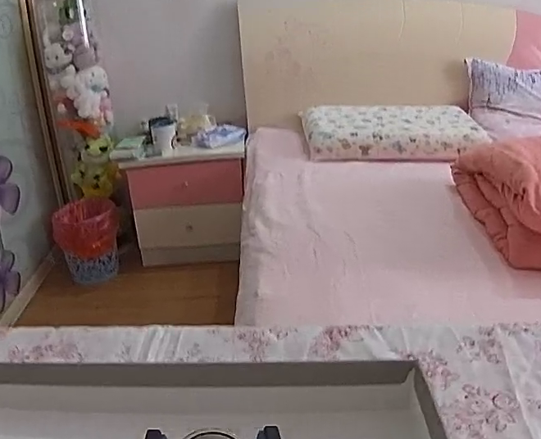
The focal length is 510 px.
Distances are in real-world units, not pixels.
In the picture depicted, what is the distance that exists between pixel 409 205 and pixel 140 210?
1049 mm

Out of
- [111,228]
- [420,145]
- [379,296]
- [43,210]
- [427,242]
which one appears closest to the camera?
[379,296]

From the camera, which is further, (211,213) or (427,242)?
(211,213)

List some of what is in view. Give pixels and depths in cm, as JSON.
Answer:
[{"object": "tray", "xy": [149, 368], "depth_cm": 24.8}]

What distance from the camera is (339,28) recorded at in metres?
1.951

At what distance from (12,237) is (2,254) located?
0.370ft

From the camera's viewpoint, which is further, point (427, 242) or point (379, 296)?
point (427, 242)

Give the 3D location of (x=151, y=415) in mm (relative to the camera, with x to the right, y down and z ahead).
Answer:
(-62, 102, 245)

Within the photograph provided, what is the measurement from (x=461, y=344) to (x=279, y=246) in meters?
0.839

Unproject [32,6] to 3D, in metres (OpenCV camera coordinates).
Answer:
(-0.979, -0.976, 1.890)

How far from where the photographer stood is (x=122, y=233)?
206.7cm

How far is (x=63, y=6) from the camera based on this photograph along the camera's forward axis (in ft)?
5.876

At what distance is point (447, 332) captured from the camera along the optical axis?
1.053 ft

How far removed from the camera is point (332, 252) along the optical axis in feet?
3.626

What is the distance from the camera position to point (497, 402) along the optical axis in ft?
0.837

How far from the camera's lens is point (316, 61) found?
1.989 metres

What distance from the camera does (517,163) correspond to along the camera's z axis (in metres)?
1.047

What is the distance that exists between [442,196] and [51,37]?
5.085ft
